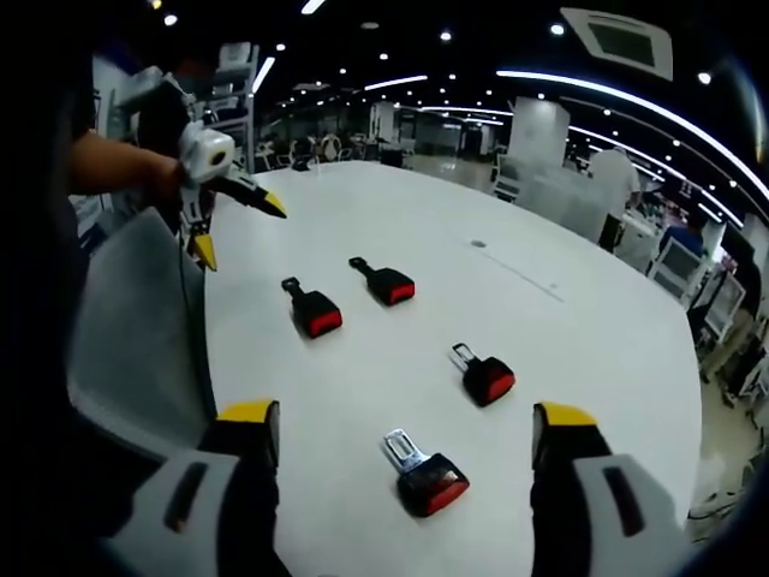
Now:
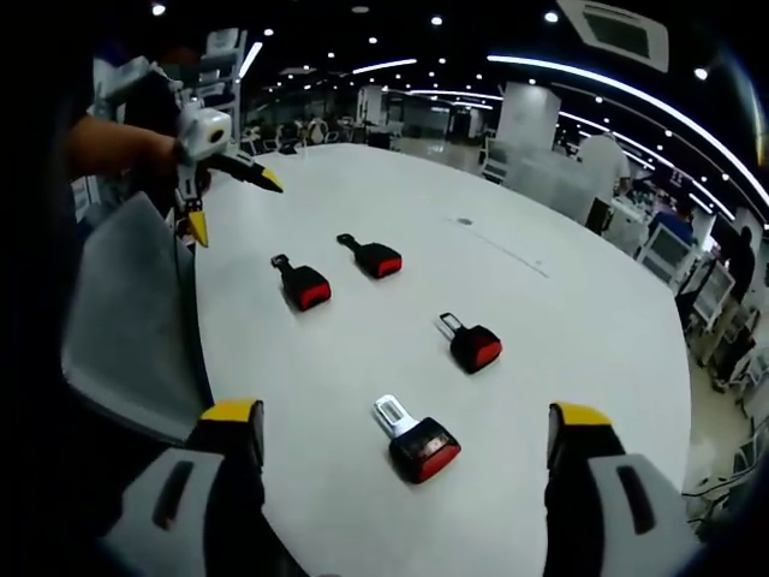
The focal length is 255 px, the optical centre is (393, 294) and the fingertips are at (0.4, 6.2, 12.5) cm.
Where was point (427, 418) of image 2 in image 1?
[436, 454]
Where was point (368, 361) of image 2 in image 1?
[379, 392]
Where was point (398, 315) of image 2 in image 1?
[410, 345]
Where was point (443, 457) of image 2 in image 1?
[452, 492]
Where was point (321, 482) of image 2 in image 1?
[328, 512]
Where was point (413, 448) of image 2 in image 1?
[421, 484]
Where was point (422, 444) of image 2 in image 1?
[431, 479]
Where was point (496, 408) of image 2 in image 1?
[508, 441]
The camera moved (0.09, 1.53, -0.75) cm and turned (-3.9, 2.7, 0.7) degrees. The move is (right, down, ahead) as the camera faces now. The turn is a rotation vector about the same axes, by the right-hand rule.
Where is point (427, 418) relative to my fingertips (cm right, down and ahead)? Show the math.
Same point in image 1: (436, 454)
Lens distortion: too large to triangulate
Estimated depth ≈ 20.3 cm
Right of the camera ≈ 3.0 cm
Down from the camera ≈ 10.9 cm
Offset = (right, down, depth) − fingertips = (3.0, 10.9, 20.3) − (0.4, 6.2, 12.5) = (2.6, 4.7, 7.8) cm
Would closing now pinch that exact spot? no
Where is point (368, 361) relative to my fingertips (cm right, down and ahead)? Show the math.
Same point in image 1: (379, 392)
Lens distortion: too large to triangulate
Estimated depth ≈ 27.4 cm
Right of the camera ≈ -2.7 cm
Down from the camera ≈ 7.4 cm
Offset = (right, down, depth) − fingertips = (-2.7, 7.4, 27.4) − (0.4, 6.2, 12.5) = (-3.1, 1.2, 14.9) cm
Would closing now pinch that exact spot? no
